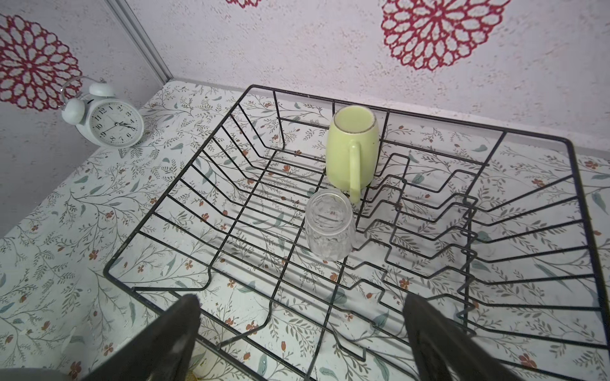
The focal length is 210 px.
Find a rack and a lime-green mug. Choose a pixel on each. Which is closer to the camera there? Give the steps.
Rack: pixel (477, 238), depth ≈ 31.3 cm
Lime-green mug: pixel (352, 144), depth ≈ 27.9 cm
Depths: 27.9 < 31.3
Closer: lime-green mug
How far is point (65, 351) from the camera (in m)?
0.31
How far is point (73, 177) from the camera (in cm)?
50.1
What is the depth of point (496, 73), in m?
0.36
